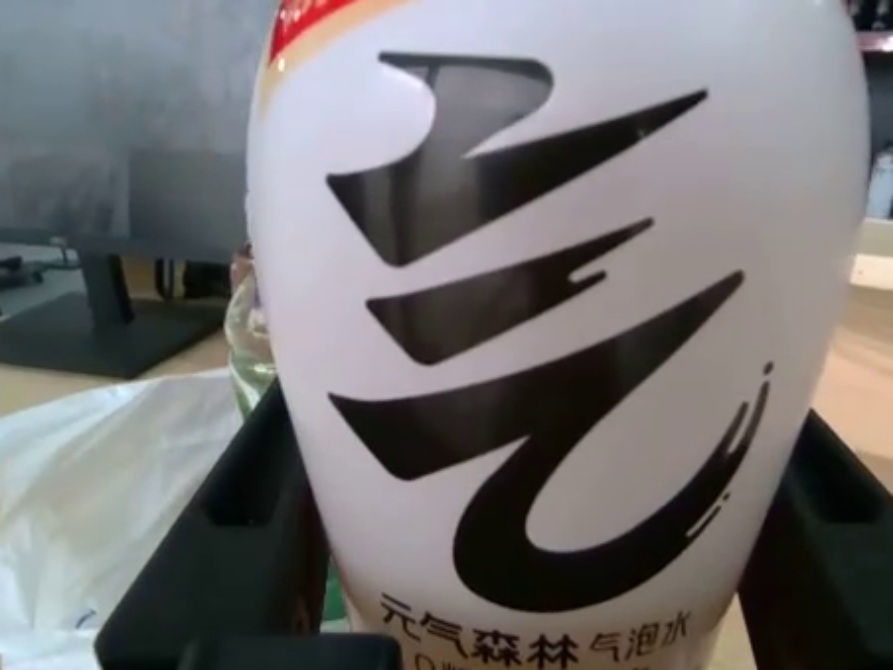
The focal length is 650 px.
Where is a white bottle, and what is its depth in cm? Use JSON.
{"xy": [558, 338], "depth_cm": 5.8}
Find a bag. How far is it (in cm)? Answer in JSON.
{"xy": [42, 524], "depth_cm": 34.2}
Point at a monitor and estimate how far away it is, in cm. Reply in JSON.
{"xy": [42, 119], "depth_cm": 60.5}
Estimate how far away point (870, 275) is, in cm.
36.8
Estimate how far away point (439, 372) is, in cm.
6.1
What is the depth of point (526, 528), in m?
0.068
